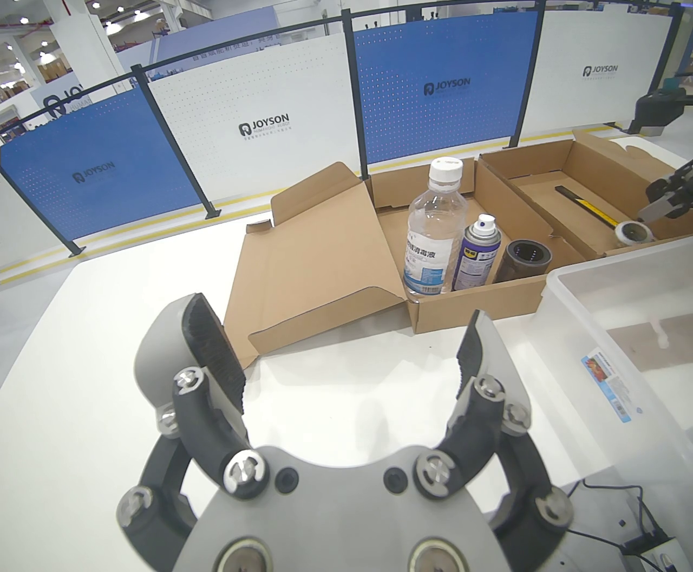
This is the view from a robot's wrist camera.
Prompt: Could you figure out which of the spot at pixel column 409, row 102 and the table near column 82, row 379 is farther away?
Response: The spot at pixel column 409, row 102.

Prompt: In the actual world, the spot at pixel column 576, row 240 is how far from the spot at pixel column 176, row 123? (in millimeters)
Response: ~2588 mm.

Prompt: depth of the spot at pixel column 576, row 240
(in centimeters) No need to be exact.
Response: ~31 cm.

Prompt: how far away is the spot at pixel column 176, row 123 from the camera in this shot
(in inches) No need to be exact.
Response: ~76 in.

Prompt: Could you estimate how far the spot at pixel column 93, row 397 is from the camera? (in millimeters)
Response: ~346 mm.

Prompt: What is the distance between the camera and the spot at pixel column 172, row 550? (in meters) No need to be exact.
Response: ~0.05 m.

